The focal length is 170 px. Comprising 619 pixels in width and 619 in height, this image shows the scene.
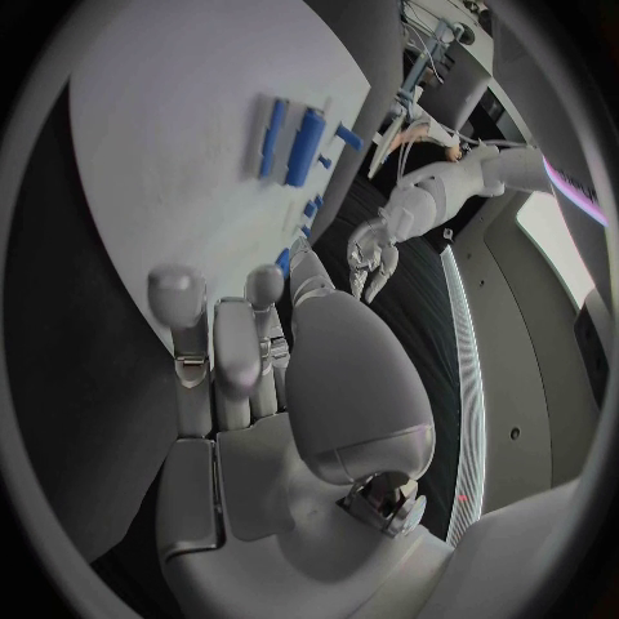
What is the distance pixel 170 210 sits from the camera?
8.2 centimetres

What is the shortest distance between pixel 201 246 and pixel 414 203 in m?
0.39

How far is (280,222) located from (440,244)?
3229 millimetres

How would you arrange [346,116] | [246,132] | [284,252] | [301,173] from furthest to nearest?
1. [284,252]
2. [346,116]
3. [301,173]
4. [246,132]

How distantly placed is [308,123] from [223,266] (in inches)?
5.53

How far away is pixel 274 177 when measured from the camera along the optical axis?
0.475ft

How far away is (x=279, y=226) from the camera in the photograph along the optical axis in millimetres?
260

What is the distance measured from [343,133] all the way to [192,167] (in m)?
0.22

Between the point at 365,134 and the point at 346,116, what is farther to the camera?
the point at 365,134

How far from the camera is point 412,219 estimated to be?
1.020 ft

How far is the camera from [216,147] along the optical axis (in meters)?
0.09

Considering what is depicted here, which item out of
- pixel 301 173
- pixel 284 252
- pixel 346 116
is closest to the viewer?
pixel 301 173

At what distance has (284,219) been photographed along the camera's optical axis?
26.3cm

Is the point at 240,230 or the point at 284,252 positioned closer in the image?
the point at 240,230

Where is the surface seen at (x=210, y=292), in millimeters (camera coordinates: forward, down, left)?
(175, -14, 103)

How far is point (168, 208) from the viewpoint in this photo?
0.259 feet

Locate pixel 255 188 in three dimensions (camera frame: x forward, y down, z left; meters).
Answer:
(0.152, -0.094, 0.048)

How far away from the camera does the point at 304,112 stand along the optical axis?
0.11m

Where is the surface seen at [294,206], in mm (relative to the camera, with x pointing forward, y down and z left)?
(271, -135, 16)

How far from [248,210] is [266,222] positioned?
5.3 centimetres

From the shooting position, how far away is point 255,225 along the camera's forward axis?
194 mm

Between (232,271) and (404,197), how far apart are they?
1.202 feet

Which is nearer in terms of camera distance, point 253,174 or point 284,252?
point 253,174
